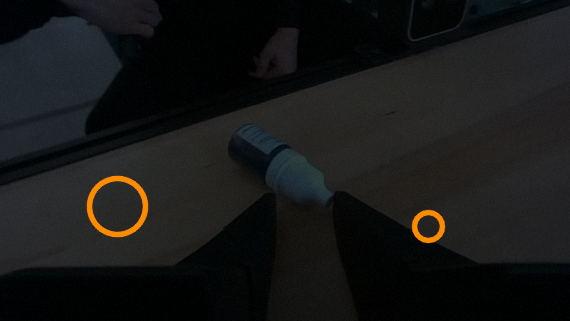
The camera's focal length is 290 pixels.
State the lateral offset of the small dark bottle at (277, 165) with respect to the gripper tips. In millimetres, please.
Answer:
left 13 mm
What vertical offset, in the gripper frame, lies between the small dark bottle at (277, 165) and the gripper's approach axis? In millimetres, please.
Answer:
up 17 mm
